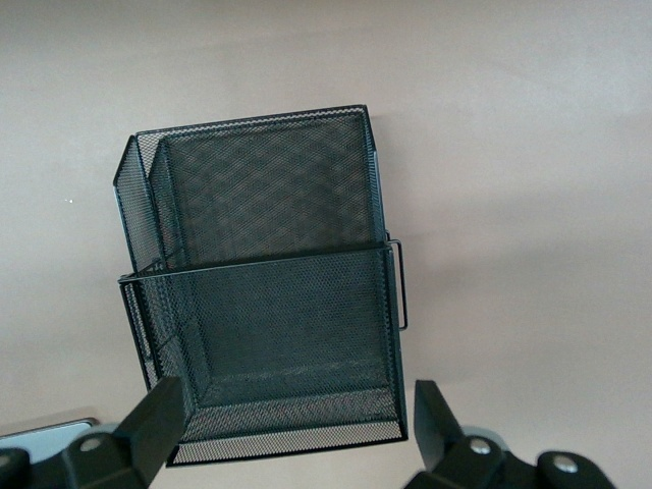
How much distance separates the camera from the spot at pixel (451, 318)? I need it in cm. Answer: ~52.7 centimetres
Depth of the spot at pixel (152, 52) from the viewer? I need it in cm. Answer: ~45.6 centimetres
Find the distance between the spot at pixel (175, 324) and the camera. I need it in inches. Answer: ~17.9 inches
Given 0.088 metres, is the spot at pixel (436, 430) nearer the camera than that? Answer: nope
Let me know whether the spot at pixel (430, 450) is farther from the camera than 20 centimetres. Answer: nope
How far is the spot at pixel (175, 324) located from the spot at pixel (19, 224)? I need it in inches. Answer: ~9.8 inches
